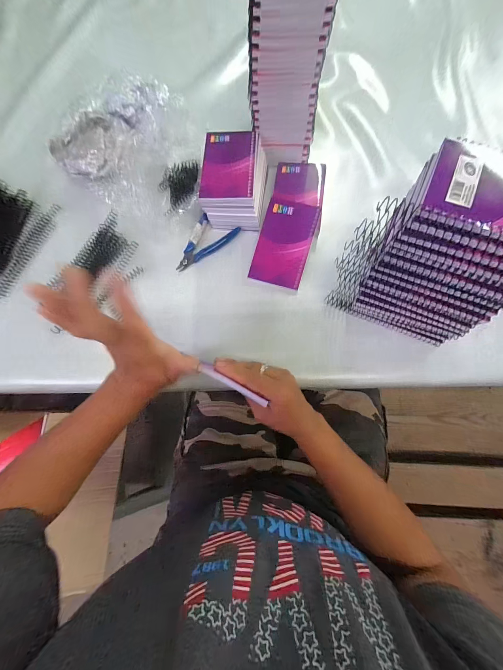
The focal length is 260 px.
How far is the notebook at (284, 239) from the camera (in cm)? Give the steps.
Edges: (296, 203), (272, 285)
Actual size ≈ 13.0 cm
Apparent size = √((296 − 272)² + (285 − 203)²) = 85 px
Distance from the camera = focal length × actual size / apparent size = 260 × 13.0 / 85 = 39.8 cm
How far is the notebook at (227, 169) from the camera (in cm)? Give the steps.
Edges: (227, 131), (227, 199)
Actual size ≈ 10.3 cm
Apparent size = 199 − 131 = 68 px
Distance from the camera = focal length × actual size / apparent size = 260 × 10.3 / 68 = 39.4 cm
